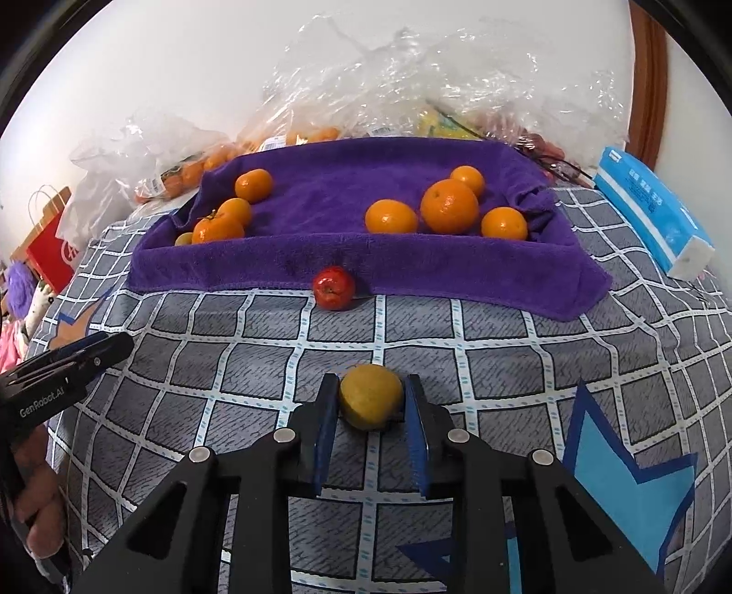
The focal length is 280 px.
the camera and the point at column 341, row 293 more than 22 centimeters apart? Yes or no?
No
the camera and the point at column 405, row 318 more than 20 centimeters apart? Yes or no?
No
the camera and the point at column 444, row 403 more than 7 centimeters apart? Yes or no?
Yes
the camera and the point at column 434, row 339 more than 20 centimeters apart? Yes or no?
No
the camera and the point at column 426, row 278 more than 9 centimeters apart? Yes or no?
Yes
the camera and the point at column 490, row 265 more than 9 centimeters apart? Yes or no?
Yes
